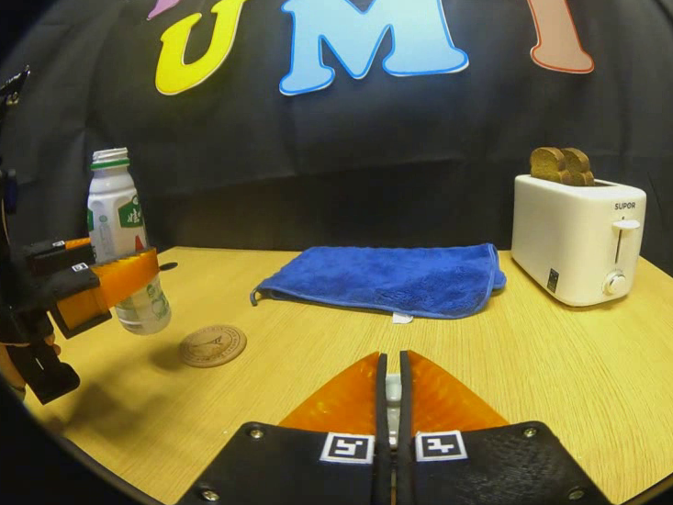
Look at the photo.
More than 100 mm between the camera and the point at [572, 276]? Answer yes or no. Answer: yes
Find the depth of the point at [426, 337]. Reply in plain English. Answer: As far as I can tell, the point at [426, 337] is 303 mm from the camera.
When you look at this picture and think about how far things are from the camera, which would you say is nearer, the point at [498, 352] or the point at [400, 322]? Reply in plain English. Answer: Of the two, the point at [498, 352] and the point at [400, 322], the one nearest the camera is the point at [498, 352].
Length of the straight line joining the point at [498, 352] and the point at [405, 151]? Reply in plain English. Answer: The point at [405, 151] lies at a distance from the point at [498, 352] of about 424 mm.
What's the length of the vector from the point at [426, 337] to the point at [572, 276]? Reply in plain English. Answer: The point at [426, 337] and the point at [572, 276] are 197 mm apart.
Looking at this photo, what's the depth of the point at [405, 151]? Reply in plain English. Answer: The picture puts the point at [405, 151] at a depth of 510 mm.
So how far away from us is the point at [185, 52] in this picture? Reply in plain English. Answer: The camera is separated from the point at [185, 52] by 510 mm.
Camera-to-point at [221, 209] range? Reply in plain English. Answer: The point at [221, 209] has a depth from the camera of 698 mm.
